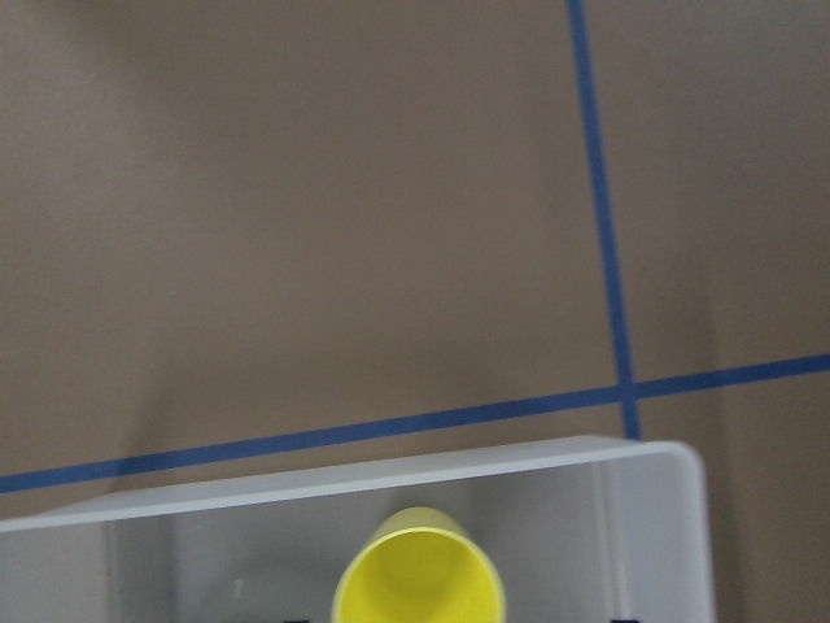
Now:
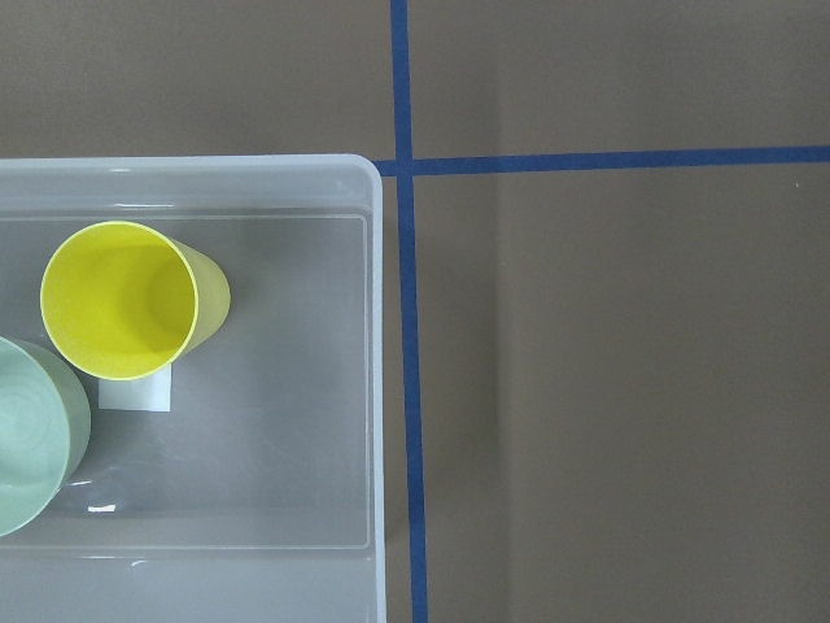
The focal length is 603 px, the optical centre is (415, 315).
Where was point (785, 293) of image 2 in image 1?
out of view
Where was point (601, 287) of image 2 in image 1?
out of view
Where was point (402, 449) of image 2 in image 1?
out of view
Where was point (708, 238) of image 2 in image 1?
out of view
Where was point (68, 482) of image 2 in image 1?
out of view
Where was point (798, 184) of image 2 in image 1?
out of view
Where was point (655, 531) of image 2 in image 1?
out of view
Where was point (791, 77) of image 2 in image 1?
out of view
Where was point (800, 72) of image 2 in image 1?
out of view
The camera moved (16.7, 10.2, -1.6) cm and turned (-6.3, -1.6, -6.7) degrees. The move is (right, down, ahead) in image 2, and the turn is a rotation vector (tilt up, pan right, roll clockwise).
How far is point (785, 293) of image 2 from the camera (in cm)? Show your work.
Match in image 1: out of view, so can't triangulate
Depth ≈ 37.2 cm
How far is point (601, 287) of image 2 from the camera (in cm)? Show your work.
Match in image 1: out of view, so can't triangulate
Depth ≈ 37.2 cm
